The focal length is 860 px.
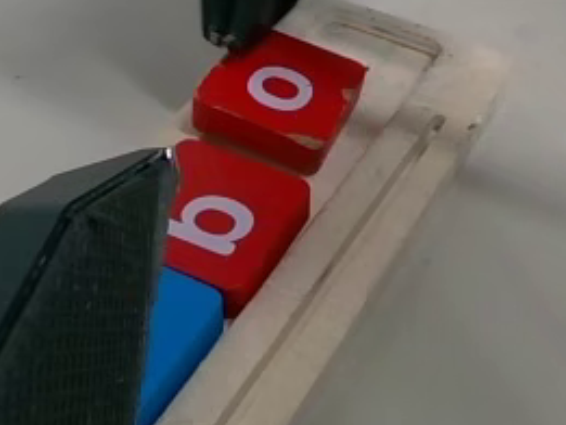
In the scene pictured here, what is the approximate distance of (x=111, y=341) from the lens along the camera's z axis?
0.087 m

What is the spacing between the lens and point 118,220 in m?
0.089

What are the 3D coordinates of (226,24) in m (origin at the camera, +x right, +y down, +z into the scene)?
(-0.012, -0.041, 0.189)

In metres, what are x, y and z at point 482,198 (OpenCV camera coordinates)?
(0.044, -0.003, 0.187)

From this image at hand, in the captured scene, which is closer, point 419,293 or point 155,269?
point 155,269

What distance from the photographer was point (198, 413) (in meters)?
0.146

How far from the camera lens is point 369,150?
0.191 m

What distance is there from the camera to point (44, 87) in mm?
214

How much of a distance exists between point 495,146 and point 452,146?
0.041 feet

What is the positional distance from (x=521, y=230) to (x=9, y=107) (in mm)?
122

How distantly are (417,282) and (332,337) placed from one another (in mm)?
23

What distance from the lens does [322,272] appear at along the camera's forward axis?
0.167 meters

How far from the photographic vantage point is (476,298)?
0.168 meters

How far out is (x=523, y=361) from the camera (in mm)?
158

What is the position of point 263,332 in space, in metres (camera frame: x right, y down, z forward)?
(-0.003, 0.021, 0.157)

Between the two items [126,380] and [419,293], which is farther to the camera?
[419,293]

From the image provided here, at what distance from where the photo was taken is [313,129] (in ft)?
0.587

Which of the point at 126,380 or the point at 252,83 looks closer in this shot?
the point at 126,380

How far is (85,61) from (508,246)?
0.115 meters

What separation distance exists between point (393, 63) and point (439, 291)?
2.82 inches

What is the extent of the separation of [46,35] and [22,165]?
4.8 centimetres
